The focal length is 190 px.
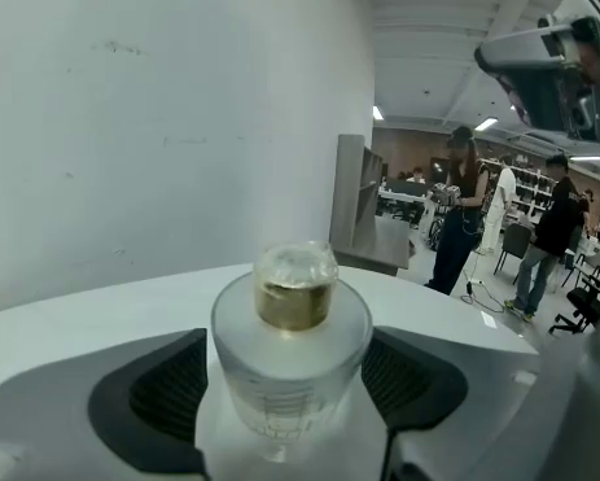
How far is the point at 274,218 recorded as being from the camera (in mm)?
615

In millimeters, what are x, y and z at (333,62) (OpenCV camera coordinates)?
(166, -837, 723)

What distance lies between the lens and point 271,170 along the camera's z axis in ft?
1.791

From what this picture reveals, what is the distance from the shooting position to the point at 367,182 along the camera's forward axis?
4.162 ft

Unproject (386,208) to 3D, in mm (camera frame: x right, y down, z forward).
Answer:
(1910, -706, 4073)

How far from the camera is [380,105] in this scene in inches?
173.54

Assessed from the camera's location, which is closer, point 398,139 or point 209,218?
point 209,218

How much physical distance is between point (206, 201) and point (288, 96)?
1.388 ft

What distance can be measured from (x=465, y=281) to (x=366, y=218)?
1.784 meters

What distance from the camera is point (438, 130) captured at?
414.4cm

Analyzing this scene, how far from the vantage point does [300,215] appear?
76.5 centimetres

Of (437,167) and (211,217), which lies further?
(437,167)

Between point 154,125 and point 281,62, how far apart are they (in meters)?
0.434

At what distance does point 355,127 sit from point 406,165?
452.2 centimetres

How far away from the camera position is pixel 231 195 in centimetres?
43.7

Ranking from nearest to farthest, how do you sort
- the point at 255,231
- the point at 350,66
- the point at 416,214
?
the point at 255,231, the point at 350,66, the point at 416,214

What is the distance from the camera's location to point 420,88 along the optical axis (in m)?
3.054
